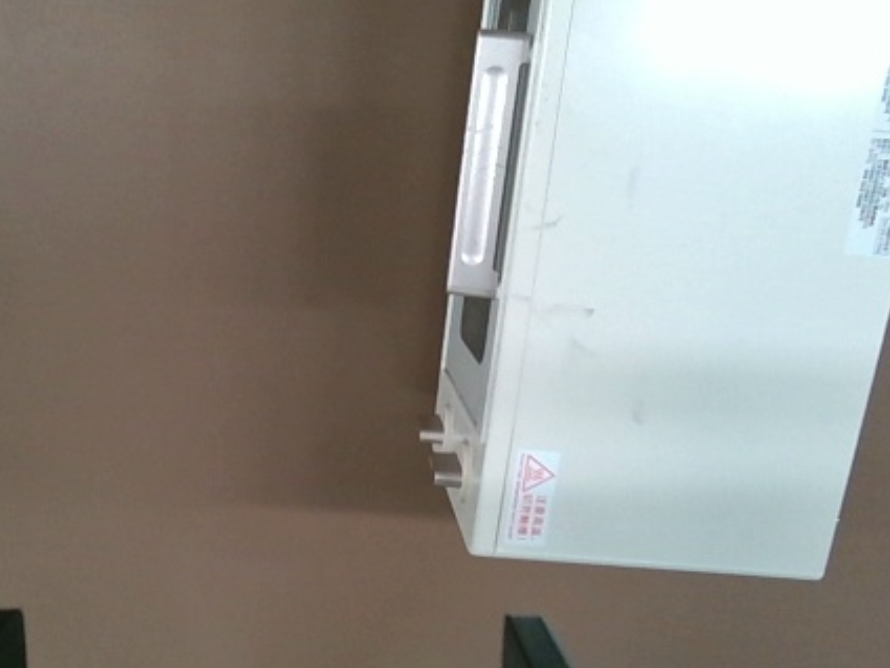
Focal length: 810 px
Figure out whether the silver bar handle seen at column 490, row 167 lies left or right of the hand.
right

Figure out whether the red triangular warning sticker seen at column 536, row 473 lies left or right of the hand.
right

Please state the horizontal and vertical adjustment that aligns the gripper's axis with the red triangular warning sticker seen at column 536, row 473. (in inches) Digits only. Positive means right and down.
4.6, 2.1

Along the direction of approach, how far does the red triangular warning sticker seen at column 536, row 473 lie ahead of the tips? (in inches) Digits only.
10.7

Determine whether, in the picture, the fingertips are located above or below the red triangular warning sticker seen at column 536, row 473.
below

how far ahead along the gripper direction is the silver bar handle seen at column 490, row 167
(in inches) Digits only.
10.7

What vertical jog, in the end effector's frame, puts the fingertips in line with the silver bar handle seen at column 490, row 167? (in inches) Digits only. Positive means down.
-4.2

